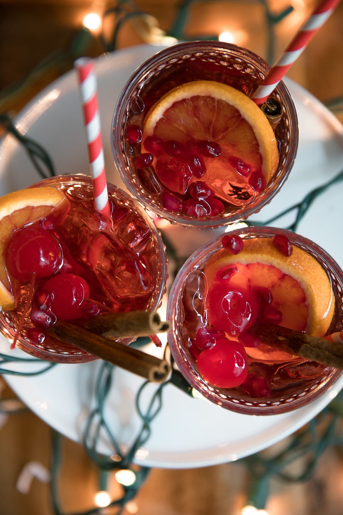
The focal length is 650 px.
I'd like to know the width of the drink garnish at (210, 141). Report lengths in m. Digits only.
0.07
What's the actual width across the red cocktail drink at (201, 134)? Report lengths in m. Digits only.
0.10
Jaw opening for the cinnamon stick at (113, 351)? Report lengths in m. Digits only.
0.01
How far off is the red and white striped straw at (92, 133) from whoever took this picture? Report lengths in m. Digits only.
0.28
Which is further off, the drink garnish at (210, 141) or the cinnamon stick at (113, 351)?
drink garnish
What's the 3D distance the red and white striped straw at (92, 133) to the cinnamon stick at (113, 351)? Report lengths in m. Digits only.
0.09
